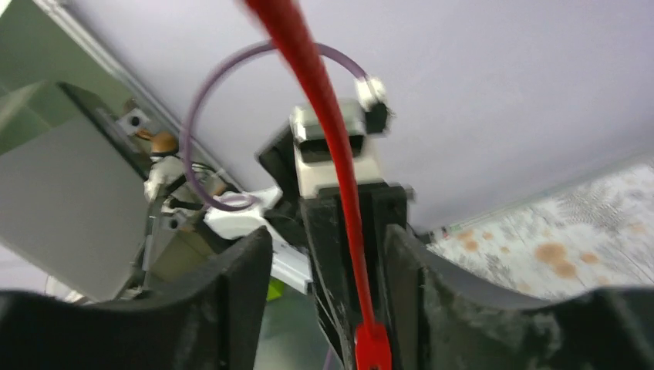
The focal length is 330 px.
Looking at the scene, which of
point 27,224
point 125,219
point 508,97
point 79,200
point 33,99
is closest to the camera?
point 508,97

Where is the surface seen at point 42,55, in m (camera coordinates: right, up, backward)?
(-2.074, 0.957, -2.376)

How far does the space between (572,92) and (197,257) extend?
3166 mm

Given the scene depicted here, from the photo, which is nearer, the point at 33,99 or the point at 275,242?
the point at 275,242

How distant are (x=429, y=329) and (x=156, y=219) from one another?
81.2cm

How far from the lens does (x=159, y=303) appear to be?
0.061 meters

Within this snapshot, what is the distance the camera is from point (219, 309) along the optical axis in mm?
80

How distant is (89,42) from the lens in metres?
0.639

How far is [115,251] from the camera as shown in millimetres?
2022

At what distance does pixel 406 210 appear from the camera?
0.213 metres

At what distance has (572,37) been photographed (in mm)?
559

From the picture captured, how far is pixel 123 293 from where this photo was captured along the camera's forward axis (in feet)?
6.440

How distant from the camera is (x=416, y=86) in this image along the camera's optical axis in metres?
0.641

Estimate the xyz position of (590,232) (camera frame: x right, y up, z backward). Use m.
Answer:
(0.430, -0.072, -0.545)

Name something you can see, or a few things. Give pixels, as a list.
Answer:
- red wire (334,131)

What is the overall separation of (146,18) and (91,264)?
1.808m

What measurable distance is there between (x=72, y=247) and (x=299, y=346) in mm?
1761

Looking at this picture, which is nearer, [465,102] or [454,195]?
[465,102]
